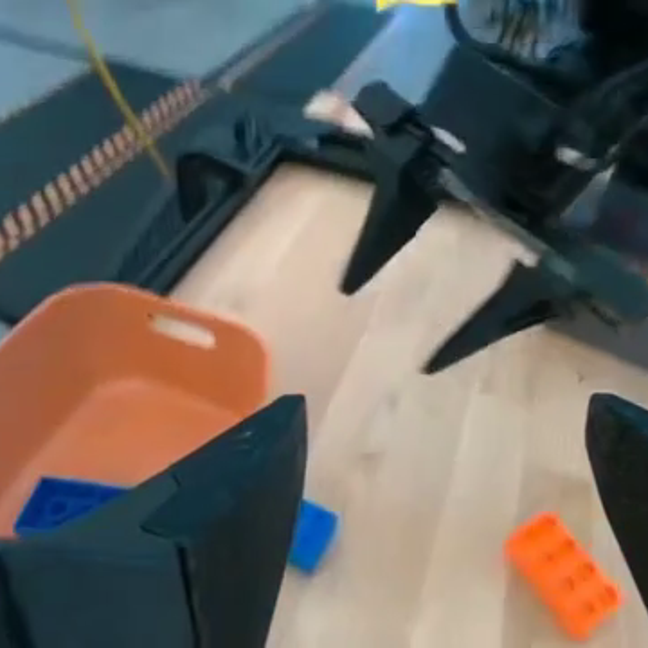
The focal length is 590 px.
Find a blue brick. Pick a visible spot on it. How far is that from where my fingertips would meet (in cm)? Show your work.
Where the fingertips would meet: pixel (446, 432), depth ≈ 11.0 cm
Blue brick: pixel (317, 522), depth ≈ 33.1 cm
Forward = object depth - fingertip depth = 33.1 - 11.0 = 22.1 cm
Right of the fingertips ≈ -5.2 cm
Down from the fingertips ≈ 9.0 cm
Distance = √(forward² + right² + down²) = √(22.1² + (-5.2)² + 9.0²) = 24.4 cm
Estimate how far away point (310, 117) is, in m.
0.663
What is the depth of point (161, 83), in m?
2.587
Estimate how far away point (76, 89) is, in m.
2.458
